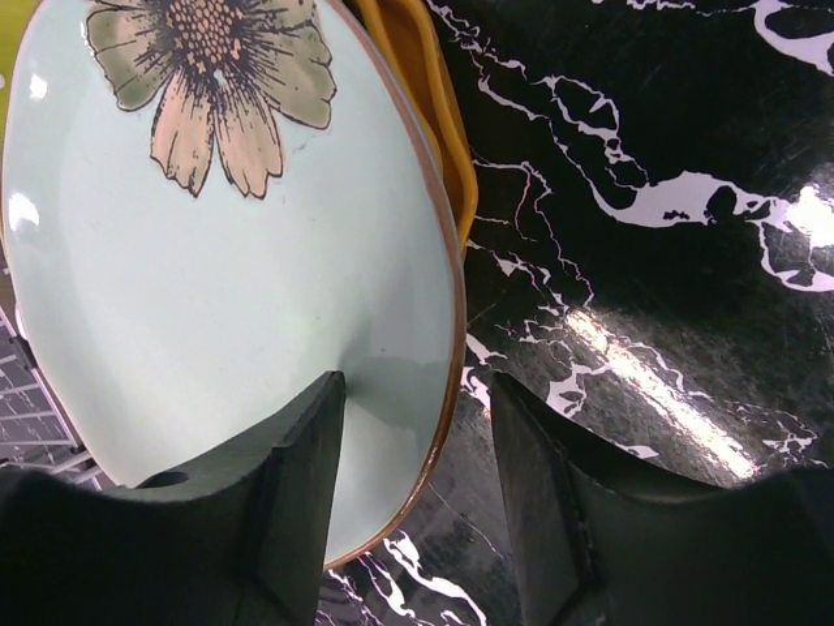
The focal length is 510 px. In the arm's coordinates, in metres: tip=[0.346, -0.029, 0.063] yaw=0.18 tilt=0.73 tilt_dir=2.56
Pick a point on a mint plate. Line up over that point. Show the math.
Mint plate: at (197, 288)
Where the gripper would land: (416, 385)
Offset right in the picture: about -0.085 m
Offset up in the picture: about 0.017 m
Picture right, in the arm's axes = (cos(yaw), sin(yaw)) = (cos(0.18), sin(0.18)) = (0.984, 0.179)
Picture up, in the arm's axes = (-sin(yaw), cos(yaw)) = (-0.179, 0.984)
Move = offset right * picture right + offset up * picture up = -0.085 * (0.984, 0.179) + 0.017 * (-0.179, 0.984) = (-0.087, 0.002) m
Target = tip + move = (0.346, -0.029) + (-0.087, 0.002) = (0.259, -0.027) m
Distance to move = sqrt((-0.087)^2 + 0.002^2) = 0.087 m
Lined up before the move (within 0.02 m)? 0.087 >= 0.02, so no
